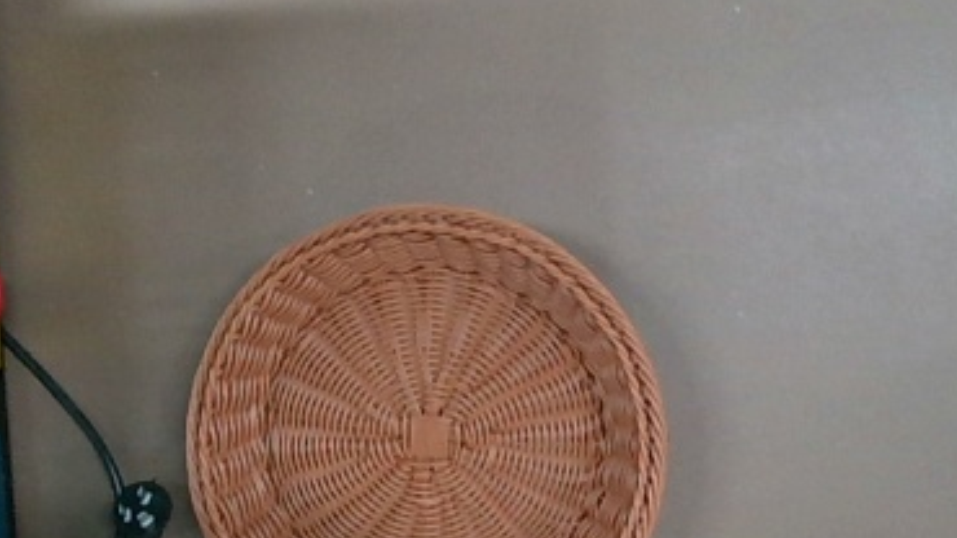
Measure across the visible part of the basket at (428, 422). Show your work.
True size ≈ 29.0 cm
Edge pixels: (190, 446), (666, 446)
Apparent size = 666 - 190 = 476 px
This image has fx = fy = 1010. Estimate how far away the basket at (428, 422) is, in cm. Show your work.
Distance from the camera = focal length * true size / apparent size = 1010 * 29.0 / 476 = 61.5 cm
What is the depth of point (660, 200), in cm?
65.2
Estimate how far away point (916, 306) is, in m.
0.649
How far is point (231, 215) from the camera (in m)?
0.662
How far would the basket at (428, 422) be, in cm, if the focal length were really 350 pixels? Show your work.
Distance from the camera = focal length * true size / apparent size = 350 * 29.0 / 476 = 21.3 cm
